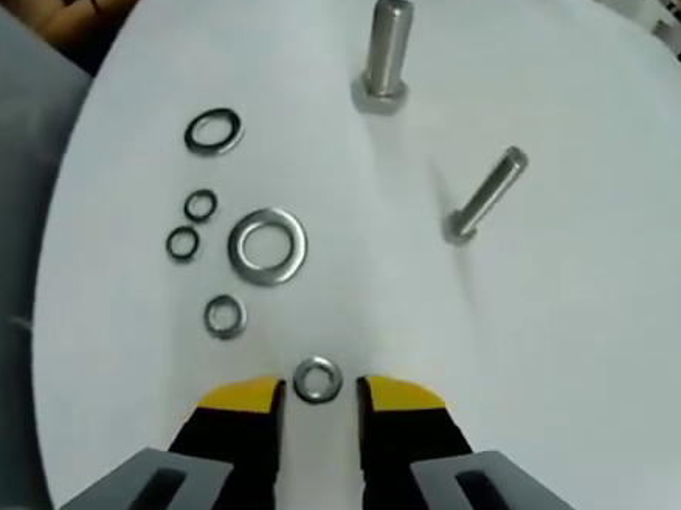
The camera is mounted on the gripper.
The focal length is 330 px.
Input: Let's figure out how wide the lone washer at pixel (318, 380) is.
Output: Approximately 19 mm
